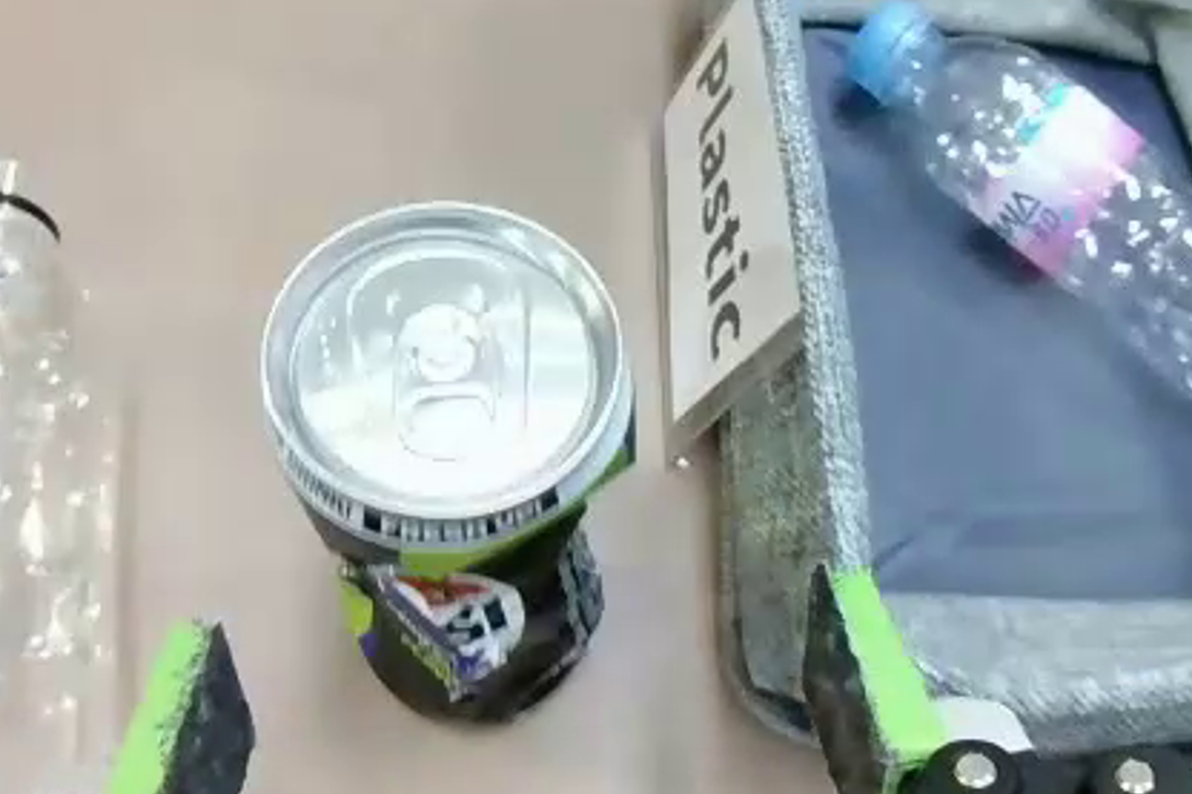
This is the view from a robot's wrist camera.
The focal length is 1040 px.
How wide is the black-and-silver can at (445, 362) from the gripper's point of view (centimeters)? My estimate is 4.9 cm.
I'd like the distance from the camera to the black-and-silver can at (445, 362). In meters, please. The camera is 0.149 m from the black-and-silver can at (445, 362).
